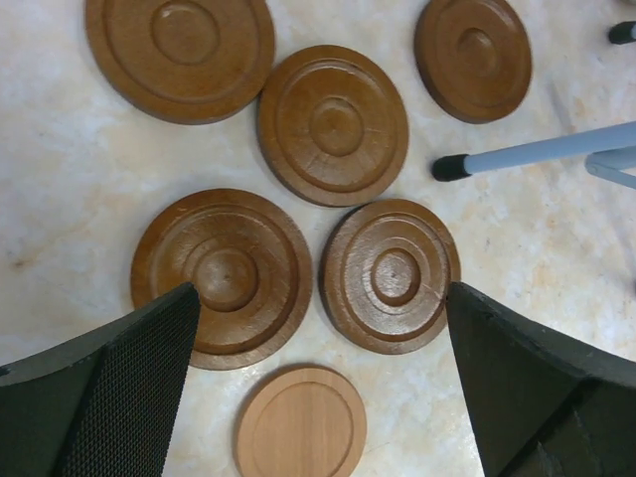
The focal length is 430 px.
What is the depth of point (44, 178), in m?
0.235
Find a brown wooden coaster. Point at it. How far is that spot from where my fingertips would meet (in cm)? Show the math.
Where the fingertips would meet: pixel (322, 294), depth ≈ 14.9 cm
Brown wooden coaster: pixel (334, 123), depth ≈ 29.2 cm
Forward = object depth - fingertip depth = 29.2 - 14.9 = 14.3 cm
Right of the fingertips ≈ 0.8 cm
Down from the fingertips ≈ -9.7 cm
Distance = √(forward² + right² + down²) = √(14.3² + 0.8² + (-9.7)²) = 17.3 cm
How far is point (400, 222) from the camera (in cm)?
30.5
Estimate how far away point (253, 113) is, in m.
0.279
